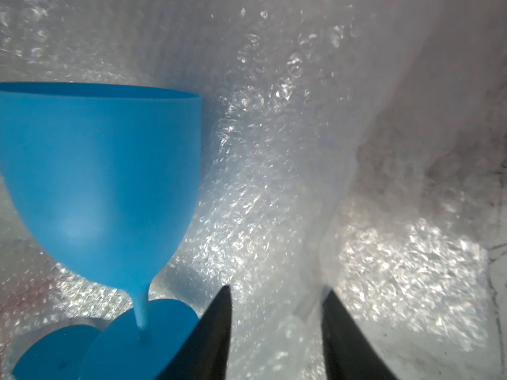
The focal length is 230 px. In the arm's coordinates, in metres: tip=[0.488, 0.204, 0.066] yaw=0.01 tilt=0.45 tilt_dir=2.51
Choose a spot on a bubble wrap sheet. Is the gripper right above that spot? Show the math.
Bubble wrap sheet: pixel (295, 54)
Spot straight below the gripper: (308, 243)
Offset right in the image ≈ -0.011 m
Offset up in the image ≈ 0.103 m
Image right, in the arm's axes = (cos(yaw), sin(yaw)) = (cos(0.01), sin(0.01)) = (1.000, 0.010)
Image up, in the arm's axes = (-sin(yaw), cos(yaw)) = (-0.010, 1.000)
Move = offset right × image right + offset up × image up = -0.011 × (1.000, 0.010) + 0.103 × (-0.010, 1.000) = (-0.012, 0.103) m
Goal = tip + move = (0.488, 0.204) + (-0.012, 0.103) = (0.476, 0.307) m
Length of the move = √((-0.012)² + 0.103²) = 0.104 m
Lined up (within 0.02 m)? 0.104 ≥ 0.02, so no
